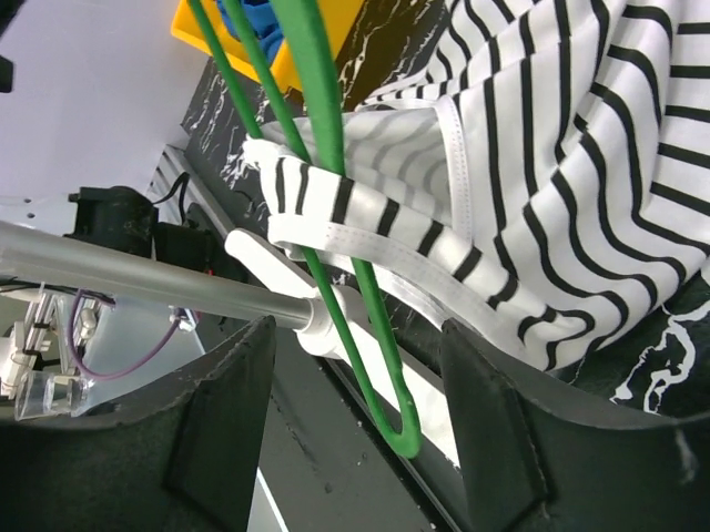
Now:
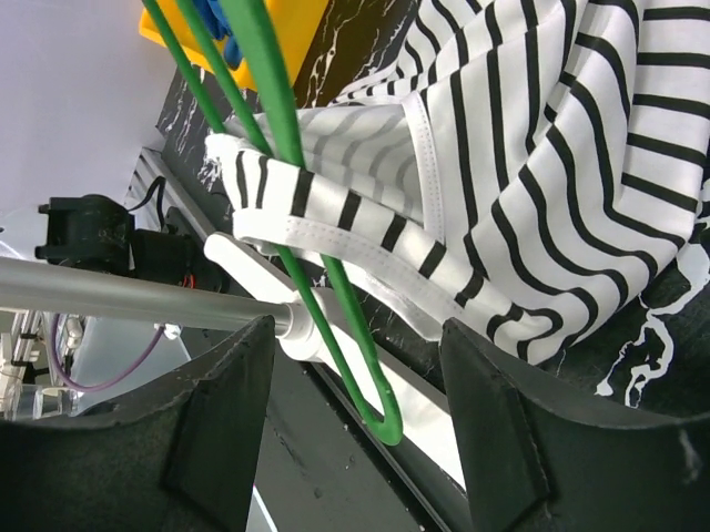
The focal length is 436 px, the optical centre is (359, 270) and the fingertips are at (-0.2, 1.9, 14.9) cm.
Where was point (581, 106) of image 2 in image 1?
[616, 115]
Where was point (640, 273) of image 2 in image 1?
[670, 278]
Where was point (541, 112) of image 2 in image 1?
[571, 121]
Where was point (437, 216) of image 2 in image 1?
[466, 218]
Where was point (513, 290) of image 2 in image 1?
[543, 292]
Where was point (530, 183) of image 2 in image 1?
[563, 188]
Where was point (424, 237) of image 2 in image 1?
[460, 243]
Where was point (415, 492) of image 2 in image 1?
[426, 490]
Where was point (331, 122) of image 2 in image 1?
[364, 126]
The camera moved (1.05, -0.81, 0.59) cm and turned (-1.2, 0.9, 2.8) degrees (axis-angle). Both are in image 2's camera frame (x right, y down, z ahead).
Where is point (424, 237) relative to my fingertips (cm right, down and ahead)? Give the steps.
In image 1: (460, 243)
Lens distortion: small
Without the rotation = (460, 243) rotated by (1.2, -0.9, -2.8) degrees = (451, 229)
Shift in x = 451 − 424 = 27 px
Pixels from centre = 451 − 359 = 92 px
Depth = (focal length × move right − pixels from centre × move ahead) ÷ shift = (436 × 1.05 − 92 × 0.59) ÷ 27 = (457.8 − 54.28) ÷ 27 = 403.52 ÷ 27 = 14.9 cm
Right of the camera = (x − centre x) × depth ÷ focal length = (424 − 359) × 14.9 ÷ 436 = 2.2 cm
Down from the camera = (y − centre y) × depth ÷ focal length = (237 − 270) × 14.9 ÷ 436 = -1.1 cm
From the fingertips = (right, down, depth) − fingertips = (2.2, -1.1, 14.9) − (-0.2, 1.9, 14.9) = (2.4, -3.0, 0.0) cm
Between the fingers? no
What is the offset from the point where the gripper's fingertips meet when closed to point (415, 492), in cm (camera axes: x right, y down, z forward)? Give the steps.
In image 1: (426, 490)
Lens distortion: small
Without the rotation = (426, 490) rotated by (1.2, -0.9, -2.8) degrees = (429, 475)
Shift in y = 475 − 492 = -17 px
Pixels from centre = 475 − 270 = 205 px
Depth = (focal length × move down − pixels from centre × move ahead) ÷ shift = (436 × (-0.81) − 205 × 0.59) ÷ (-17) = (-353.16 − 120.95) ÷ (-17) = -474.11 ÷ (-17) = 27.9 cm
Right of the camera ≈ 3.6 cm
Down from the camera ≈ 14.4 cm
From the fingertips = (right, down, depth) − fingertips = (3.6, 14.4, 27.9) − (-0.2, 1.9, 14.9) = (3.8, 12.5, 13.0) cm
Between the fingers? no
